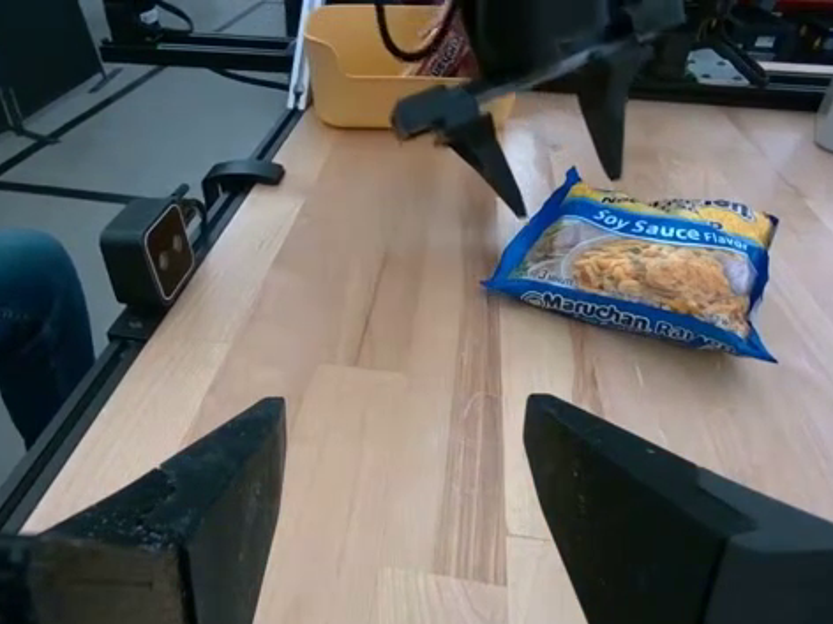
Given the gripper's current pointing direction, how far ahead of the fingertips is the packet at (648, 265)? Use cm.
18.7 cm.
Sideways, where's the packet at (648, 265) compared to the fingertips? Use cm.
14.3 cm right.
